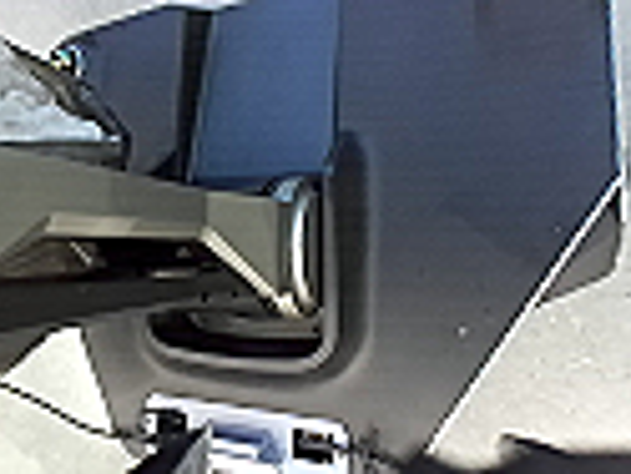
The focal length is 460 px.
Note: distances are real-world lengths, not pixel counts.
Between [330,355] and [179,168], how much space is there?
0.871 ft

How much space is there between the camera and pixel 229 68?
19.54 inches

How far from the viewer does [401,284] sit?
392 millimetres

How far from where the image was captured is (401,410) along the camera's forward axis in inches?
14.87

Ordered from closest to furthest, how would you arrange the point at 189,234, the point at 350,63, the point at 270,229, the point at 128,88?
the point at 189,234
the point at 270,229
the point at 350,63
the point at 128,88

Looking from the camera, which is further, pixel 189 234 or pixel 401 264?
pixel 401 264

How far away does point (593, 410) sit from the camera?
59.9 cm

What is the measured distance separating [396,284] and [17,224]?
295 millimetres

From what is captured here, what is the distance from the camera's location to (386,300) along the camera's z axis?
1.296ft

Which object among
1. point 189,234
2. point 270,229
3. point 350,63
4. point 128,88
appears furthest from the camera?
point 128,88

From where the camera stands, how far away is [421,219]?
39.1 cm

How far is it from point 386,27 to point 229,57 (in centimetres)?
18.0

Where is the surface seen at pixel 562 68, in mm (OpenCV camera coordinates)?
(197, -135, 373)

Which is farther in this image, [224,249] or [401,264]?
[401,264]

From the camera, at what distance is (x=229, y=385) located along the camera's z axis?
44.7 cm

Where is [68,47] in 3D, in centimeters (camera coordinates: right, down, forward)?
(-30.1, -23.1, 53.6)

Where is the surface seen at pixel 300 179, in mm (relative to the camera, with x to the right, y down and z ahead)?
(-13, -50, 388)

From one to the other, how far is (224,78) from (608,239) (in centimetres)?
39.5

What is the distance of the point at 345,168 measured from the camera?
0.409 meters

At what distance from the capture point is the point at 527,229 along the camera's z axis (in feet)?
1.194

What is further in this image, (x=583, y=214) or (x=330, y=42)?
(x=330, y=42)

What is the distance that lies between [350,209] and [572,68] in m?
0.207

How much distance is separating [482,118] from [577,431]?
459mm
